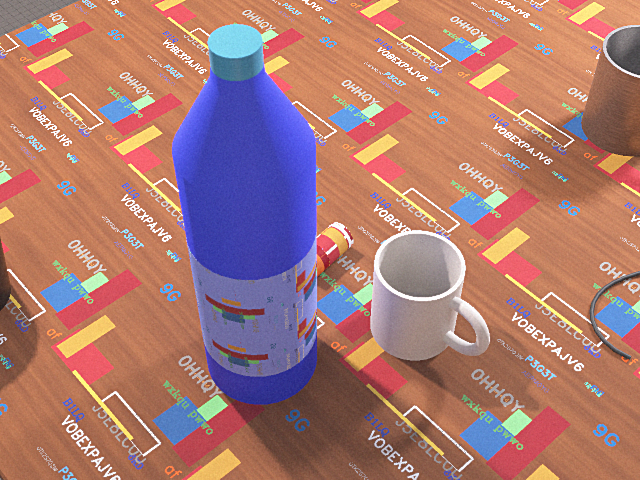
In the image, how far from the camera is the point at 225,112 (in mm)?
523

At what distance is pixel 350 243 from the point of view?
804 millimetres

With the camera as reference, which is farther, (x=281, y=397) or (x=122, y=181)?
(x=122, y=181)

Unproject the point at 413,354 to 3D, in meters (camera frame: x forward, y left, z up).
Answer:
(0.737, -0.074, -0.091)

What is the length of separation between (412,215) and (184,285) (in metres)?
0.215

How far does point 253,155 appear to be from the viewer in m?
0.532

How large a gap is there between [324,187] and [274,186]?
0.327m

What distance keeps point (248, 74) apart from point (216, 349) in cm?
24.3

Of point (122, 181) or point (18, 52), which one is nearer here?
point (122, 181)

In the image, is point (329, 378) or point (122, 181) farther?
point (122, 181)

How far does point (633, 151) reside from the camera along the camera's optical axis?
0.890 m

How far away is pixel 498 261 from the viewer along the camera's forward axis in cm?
81.0

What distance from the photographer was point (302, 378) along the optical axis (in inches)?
28.17

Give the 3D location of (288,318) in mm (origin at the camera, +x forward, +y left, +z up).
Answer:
(644, 22, -54)

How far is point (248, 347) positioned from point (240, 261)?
9.6 cm

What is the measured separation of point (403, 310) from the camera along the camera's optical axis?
69.7cm

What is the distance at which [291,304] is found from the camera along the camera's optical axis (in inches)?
24.97

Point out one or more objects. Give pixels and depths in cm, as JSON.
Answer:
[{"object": "bottle", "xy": [250, 223], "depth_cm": 55.8}]
